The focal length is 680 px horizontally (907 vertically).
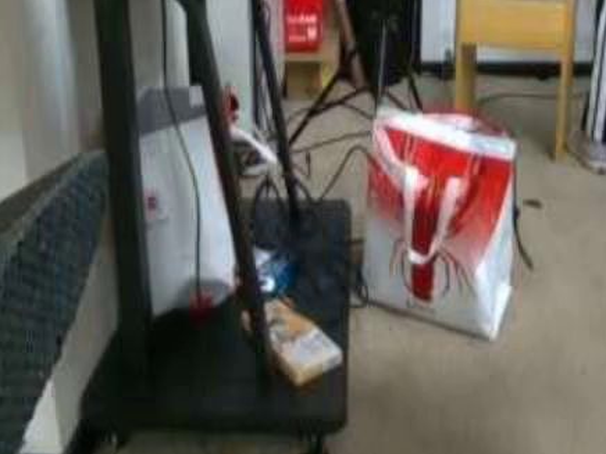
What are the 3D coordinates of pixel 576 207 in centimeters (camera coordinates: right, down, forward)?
(75.4, -4.1, 183.6)

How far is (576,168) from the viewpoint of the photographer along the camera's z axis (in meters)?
2.050

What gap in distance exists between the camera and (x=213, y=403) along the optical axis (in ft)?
3.595

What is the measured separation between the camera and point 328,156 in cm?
209.4

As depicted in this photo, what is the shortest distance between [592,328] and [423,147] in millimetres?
454

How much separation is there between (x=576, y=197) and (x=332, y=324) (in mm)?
975

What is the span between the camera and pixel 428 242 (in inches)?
52.08

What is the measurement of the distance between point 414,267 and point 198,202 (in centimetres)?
45.4

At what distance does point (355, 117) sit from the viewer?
2362 mm

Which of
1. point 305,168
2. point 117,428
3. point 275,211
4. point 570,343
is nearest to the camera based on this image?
point 117,428

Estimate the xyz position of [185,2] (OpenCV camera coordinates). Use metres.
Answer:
(-0.166, -0.242, 0.951)

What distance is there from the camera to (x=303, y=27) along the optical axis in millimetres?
2467

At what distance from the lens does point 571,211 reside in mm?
1805

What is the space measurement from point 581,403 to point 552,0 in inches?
43.02

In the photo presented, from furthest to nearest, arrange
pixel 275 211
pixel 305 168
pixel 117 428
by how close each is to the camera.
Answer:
pixel 305 168 → pixel 275 211 → pixel 117 428

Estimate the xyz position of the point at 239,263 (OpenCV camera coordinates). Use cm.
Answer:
(-9.6, 4.0, 106.5)

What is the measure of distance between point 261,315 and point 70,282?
99.7 centimetres

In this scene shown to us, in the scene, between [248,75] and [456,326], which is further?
[248,75]

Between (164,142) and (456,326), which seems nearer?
(164,142)

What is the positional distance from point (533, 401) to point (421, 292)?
271 mm

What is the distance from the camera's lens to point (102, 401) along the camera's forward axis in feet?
3.637

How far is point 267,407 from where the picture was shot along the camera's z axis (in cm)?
108.8

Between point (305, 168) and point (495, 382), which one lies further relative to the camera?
point (305, 168)
